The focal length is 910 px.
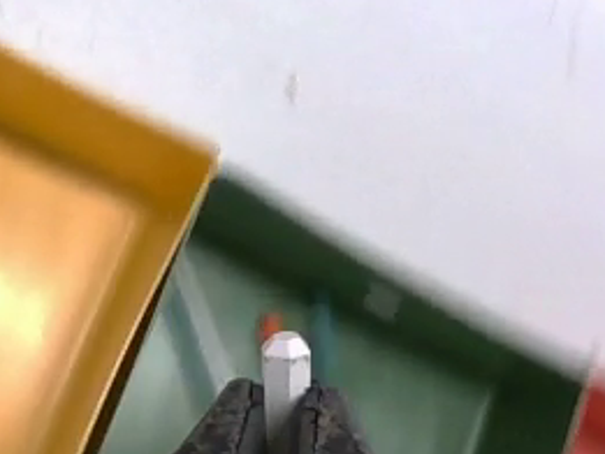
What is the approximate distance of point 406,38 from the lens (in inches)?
17.51

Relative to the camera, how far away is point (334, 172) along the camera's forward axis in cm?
41.2

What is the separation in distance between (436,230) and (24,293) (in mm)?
193

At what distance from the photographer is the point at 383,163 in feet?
1.393

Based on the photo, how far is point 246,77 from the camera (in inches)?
15.75

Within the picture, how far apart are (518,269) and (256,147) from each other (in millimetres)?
149

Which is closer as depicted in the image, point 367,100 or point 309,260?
point 309,260

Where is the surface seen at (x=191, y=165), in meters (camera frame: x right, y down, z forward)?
(-0.039, -0.021, 0.322)

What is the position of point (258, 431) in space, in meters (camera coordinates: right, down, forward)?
(-0.006, 0.027, 0.120)

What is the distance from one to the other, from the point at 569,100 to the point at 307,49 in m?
0.157

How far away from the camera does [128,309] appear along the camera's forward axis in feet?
1.047

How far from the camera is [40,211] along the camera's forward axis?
34.7cm

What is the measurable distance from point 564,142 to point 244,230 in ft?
0.688

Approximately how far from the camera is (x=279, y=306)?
0.383 meters

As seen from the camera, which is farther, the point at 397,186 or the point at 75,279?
the point at 397,186

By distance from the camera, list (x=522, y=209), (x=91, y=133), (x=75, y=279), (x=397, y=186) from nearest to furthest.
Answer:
(x=91, y=133), (x=75, y=279), (x=397, y=186), (x=522, y=209)

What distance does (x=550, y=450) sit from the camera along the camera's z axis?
0.376 m

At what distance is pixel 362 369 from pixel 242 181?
0.122 meters

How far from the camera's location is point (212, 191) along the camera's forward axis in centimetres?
33.0

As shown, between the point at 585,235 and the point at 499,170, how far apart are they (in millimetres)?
62

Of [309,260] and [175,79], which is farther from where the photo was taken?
[175,79]

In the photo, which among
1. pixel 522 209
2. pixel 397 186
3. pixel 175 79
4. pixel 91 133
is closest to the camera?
pixel 91 133

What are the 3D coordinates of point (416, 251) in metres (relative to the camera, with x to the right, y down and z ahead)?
(0.053, 0.012, 0.424)
